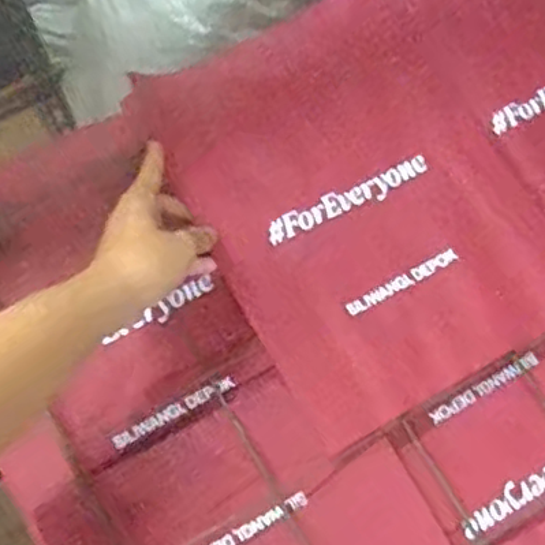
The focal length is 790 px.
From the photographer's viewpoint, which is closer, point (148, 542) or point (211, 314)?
point (148, 542)

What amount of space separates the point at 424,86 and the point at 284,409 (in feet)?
0.977

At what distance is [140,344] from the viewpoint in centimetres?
62.0

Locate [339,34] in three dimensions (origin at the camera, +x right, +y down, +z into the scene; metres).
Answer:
(0.057, -0.200, 0.679)

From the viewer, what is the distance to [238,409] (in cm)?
59.7

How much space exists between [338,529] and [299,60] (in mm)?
375

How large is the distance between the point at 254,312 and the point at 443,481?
0.629 feet

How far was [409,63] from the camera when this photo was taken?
680mm

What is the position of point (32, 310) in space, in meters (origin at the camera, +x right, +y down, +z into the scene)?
(-0.145, 0.023, 0.484)

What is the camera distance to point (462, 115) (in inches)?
26.58

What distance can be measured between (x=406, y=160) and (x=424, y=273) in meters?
0.100

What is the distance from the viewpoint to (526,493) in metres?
0.581

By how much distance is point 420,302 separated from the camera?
61.3 centimetres

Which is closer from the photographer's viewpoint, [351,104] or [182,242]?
[182,242]

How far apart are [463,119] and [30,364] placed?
406 mm

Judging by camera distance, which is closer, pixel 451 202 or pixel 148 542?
pixel 148 542

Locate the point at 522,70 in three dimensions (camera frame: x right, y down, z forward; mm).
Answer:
(216, -174, 691)

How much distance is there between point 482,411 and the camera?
605 mm

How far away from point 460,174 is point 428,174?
2.8cm

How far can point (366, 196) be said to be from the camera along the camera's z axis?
25.39 inches

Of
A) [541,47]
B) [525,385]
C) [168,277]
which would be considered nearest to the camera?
[168,277]

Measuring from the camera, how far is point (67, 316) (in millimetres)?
495

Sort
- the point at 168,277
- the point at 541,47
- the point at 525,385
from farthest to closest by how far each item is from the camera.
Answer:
the point at 541,47 → the point at 525,385 → the point at 168,277
